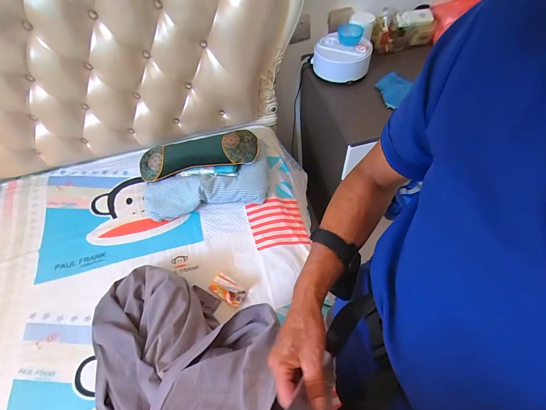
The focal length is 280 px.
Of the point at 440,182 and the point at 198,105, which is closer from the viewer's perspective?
the point at 440,182

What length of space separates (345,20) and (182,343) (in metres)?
1.28

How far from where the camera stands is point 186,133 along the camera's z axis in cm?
119.1

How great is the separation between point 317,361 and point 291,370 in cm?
3.3

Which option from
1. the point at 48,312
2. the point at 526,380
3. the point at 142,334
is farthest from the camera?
the point at 48,312

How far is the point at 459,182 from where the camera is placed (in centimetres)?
24.1

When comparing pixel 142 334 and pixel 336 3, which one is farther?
pixel 336 3

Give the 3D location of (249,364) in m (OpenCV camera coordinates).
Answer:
(-0.039, 0.263, 0.468)

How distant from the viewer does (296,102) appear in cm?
132.3

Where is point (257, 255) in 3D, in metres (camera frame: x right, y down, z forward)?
(-0.050, 0.170, 0.950)

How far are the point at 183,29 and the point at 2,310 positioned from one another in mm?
1025

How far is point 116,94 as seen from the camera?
95.6 centimetres

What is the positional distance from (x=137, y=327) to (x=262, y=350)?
0.45 meters

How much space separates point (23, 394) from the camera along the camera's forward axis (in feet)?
2.55

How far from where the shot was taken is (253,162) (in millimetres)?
1080

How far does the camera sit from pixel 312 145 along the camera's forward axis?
3.671ft

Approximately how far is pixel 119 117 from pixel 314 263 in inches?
38.43

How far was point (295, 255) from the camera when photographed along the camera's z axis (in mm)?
955

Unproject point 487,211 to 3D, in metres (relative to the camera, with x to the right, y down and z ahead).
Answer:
(0.174, 0.006, 0.231)

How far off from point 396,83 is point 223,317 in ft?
3.26

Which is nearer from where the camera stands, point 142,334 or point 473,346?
point 473,346

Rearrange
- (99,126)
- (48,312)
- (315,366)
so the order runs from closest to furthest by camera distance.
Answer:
(315,366)
(48,312)
(99,126)

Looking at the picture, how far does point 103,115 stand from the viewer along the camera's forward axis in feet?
3.31
